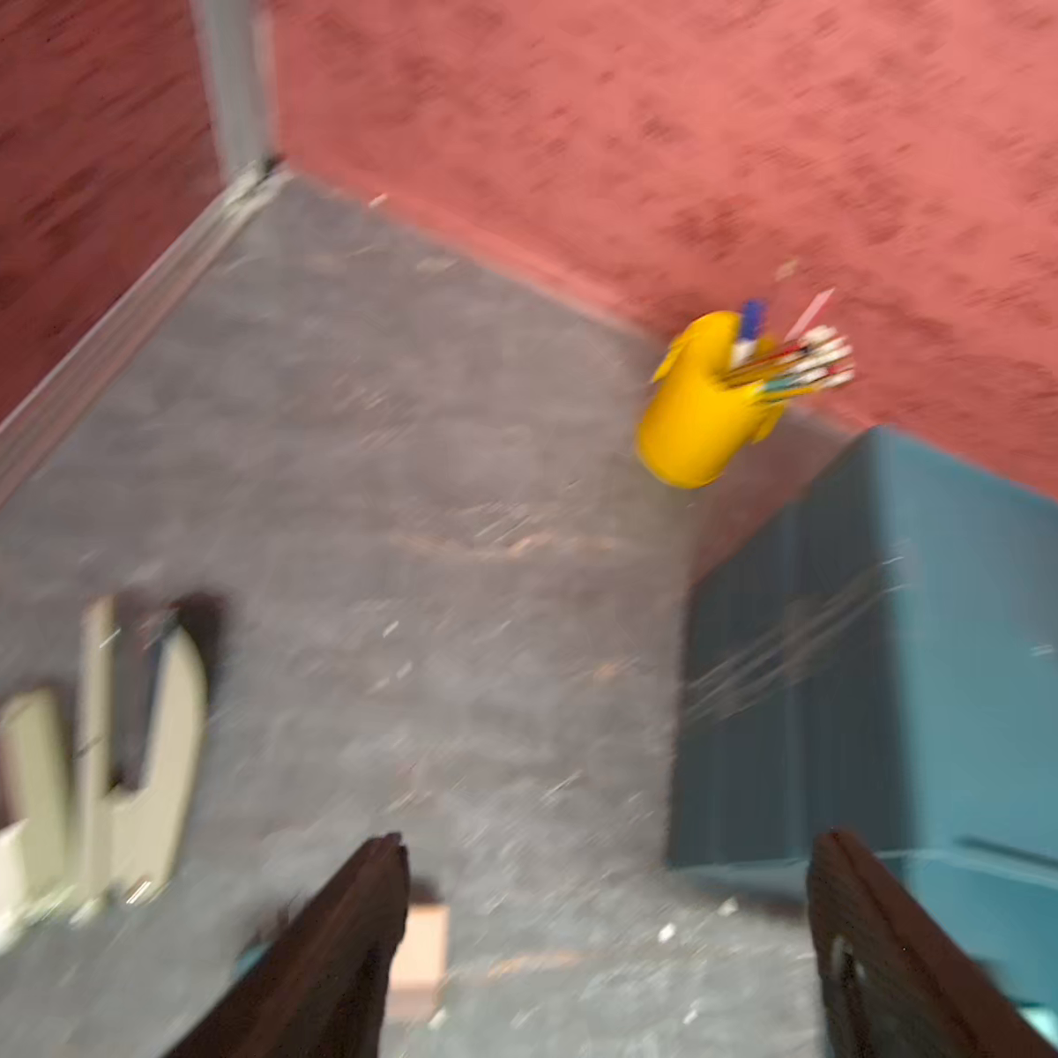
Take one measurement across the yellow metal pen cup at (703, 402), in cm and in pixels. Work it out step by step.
Physical size ≈ 9.5 cm
Edges: (665, 358), (741, 447)
Size in the image = √((741 - 665)² + (447 - 358)²) = 117 px
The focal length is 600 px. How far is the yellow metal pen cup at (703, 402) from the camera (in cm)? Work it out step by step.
Depth = focal length · physical size / size in the image = 600 · 9.5 / 117 = 48.7 cm
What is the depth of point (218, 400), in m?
0.438
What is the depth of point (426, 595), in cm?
42.6
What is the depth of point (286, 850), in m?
0.333
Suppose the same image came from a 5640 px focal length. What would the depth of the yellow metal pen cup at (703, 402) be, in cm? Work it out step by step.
Depth = focal length · physical size / size in the image = 5640 · 9.5 / 117 = 457.9 cm
